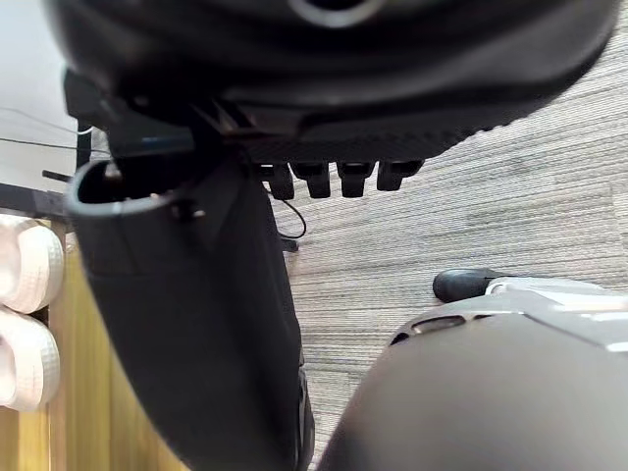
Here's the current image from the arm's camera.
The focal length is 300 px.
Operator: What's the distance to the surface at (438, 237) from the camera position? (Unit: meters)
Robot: approx. 0.564 meters
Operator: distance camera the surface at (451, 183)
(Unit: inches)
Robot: approx. 22.2 inches
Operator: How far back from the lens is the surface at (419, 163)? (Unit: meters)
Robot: approx. 0.091 meters
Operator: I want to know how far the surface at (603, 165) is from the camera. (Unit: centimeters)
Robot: approx. 46.2 centimeters
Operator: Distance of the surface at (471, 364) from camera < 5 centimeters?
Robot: nope
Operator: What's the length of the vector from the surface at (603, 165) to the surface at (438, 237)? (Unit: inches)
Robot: approx. 10.7 inches
